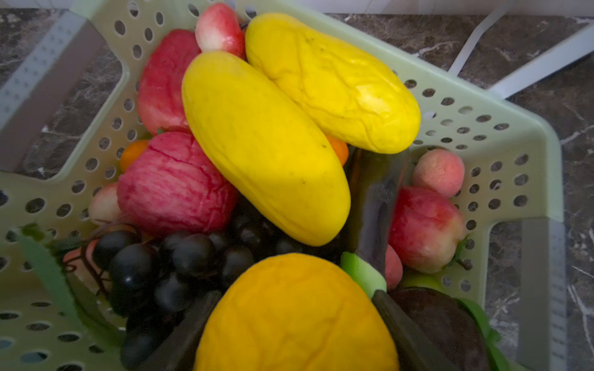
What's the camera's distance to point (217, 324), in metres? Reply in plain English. The distance between the lens and point (217, 324) is 0.062 metres.
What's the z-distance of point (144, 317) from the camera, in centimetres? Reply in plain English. In this image, the depth of point (144, 317) is roughly 9.9 centimetres.
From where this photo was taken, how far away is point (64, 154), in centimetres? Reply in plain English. The depth of point (64, 154) is 16.7 centimetres.
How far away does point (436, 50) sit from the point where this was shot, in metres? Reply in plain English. Measured from the camera, point (436, 50) is 0.257 metres away.
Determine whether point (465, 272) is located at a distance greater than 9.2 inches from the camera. no
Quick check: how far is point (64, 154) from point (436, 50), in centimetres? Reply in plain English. Measured point to point, point (64, 154) and point (436, 50) are 39.5 centimetres apart.
